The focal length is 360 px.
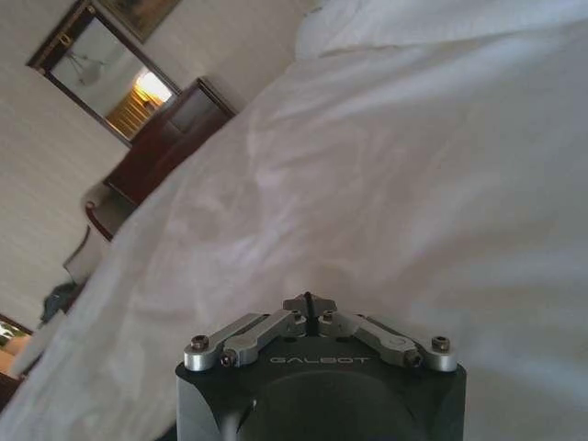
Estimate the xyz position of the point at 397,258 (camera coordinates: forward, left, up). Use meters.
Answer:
(0.211, -0.063, -0.021)

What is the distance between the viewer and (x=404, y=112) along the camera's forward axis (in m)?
0.337

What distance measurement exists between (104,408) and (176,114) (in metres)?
2.767

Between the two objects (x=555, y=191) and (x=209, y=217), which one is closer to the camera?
(x=555, y=191)

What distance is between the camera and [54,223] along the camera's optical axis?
137.77 inches

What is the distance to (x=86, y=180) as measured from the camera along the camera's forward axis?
338.7cm

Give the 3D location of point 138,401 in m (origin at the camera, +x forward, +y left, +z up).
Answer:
(0.345, 0.147, -0.172)

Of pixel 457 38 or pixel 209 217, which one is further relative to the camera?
pixel 209 217

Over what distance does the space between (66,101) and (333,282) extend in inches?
143.55

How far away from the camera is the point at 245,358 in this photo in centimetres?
11.7

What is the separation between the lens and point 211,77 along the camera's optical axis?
10.485 ft

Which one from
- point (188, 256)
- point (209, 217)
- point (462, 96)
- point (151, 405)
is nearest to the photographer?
point (462, 96)

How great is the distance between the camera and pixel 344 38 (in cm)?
72.3

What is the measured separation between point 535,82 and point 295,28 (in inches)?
129.31

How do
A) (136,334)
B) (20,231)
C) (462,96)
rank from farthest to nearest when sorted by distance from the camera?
(20,231) → (136,334) → (462,96)

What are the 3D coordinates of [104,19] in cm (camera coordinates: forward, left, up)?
(289.4, 151.0, 165.1)

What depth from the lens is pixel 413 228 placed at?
217 mm

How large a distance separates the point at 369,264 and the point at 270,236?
0.165 metres

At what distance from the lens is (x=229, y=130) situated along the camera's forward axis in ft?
3.786

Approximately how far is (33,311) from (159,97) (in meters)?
2.682

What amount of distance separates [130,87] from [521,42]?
3.401 metres

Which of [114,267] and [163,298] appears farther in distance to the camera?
[114,267]

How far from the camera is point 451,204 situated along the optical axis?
0.205 m
